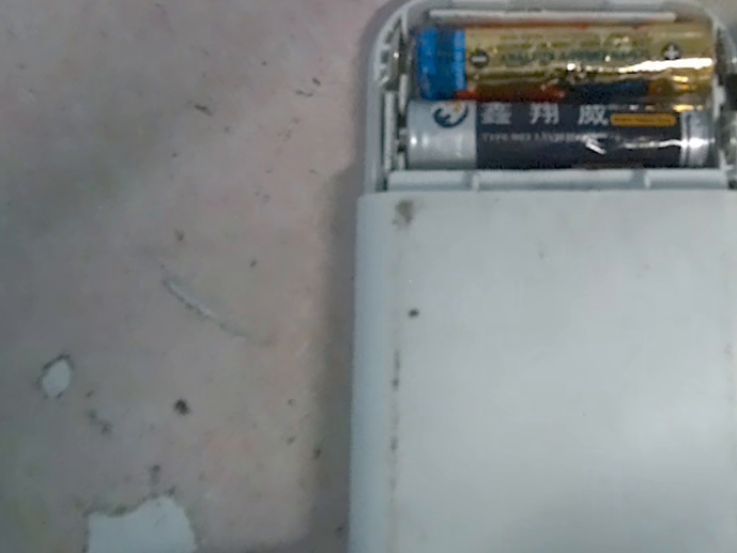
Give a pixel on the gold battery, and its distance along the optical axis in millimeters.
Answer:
[594, 54], 95 millimeters

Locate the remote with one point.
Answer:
[559, 380]

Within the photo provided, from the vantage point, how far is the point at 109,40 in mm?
119

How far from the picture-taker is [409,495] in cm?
9.1

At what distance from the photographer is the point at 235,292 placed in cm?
11.4

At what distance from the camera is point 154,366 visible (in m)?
0.12

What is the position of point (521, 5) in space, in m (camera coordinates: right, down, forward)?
(0.023, -0.037, 0.102)

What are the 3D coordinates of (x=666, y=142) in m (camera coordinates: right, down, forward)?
(0.041, -0.017, 0.092)

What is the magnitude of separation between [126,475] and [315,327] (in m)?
0.03

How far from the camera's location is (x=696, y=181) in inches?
3.47

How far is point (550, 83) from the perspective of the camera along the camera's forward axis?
3.78 inches

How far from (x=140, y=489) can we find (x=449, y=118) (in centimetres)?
6.4

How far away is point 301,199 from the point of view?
0.371ft

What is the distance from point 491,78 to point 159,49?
2.03 inches

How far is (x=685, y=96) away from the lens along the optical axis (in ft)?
0.30
